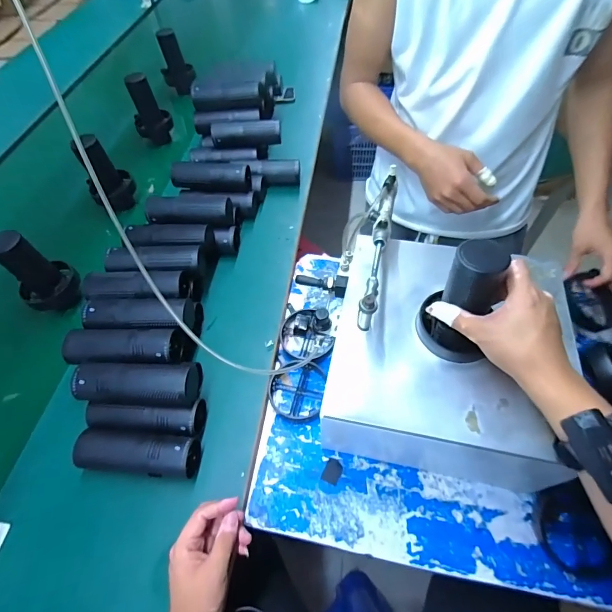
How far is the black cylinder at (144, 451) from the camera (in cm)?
52.6
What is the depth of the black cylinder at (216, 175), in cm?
80.4
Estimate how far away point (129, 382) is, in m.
0.50
